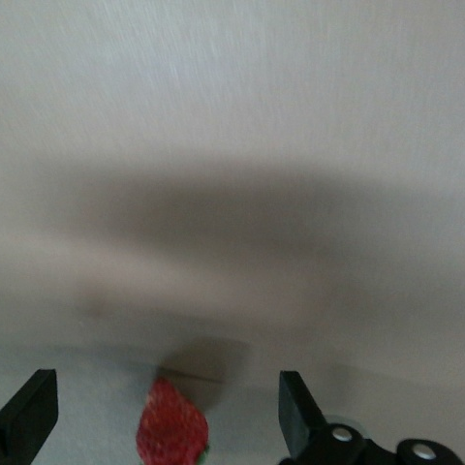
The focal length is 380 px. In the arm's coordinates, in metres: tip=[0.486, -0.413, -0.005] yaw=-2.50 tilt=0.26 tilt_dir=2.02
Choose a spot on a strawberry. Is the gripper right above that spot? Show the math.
Strawberry: at (171, 436)
Spot straight below the gripper: (169, 378)
Gap right in the image ≈ 0.003 m
Gap up in the image ≈ -0.007 m
Image right, in the arm's axes = (cos(yaw), sin(yaw)) = (cos(-2.50), sin(-2.50)) = (-0.801, -0.598)
Image up, in the arm's axes = (-sin(yaw), cos(yaw)) = (0.598, -0.801)
Move = gap right × image right + gap up × image up = 0.003 × (-0.801, -0.598) + (-0.007) × (0.598, -0.801) = (-0.007, 0.004) m
New position = tip + move = (0.486, -0.413) + (-0.007, 0.004) = (0.479, -0.409) m
Distance to move = √((-0.007)² + 0.004²) = 0.008 m
Lined up (within 0.02 m)? 0.008 < 0.02, so yes
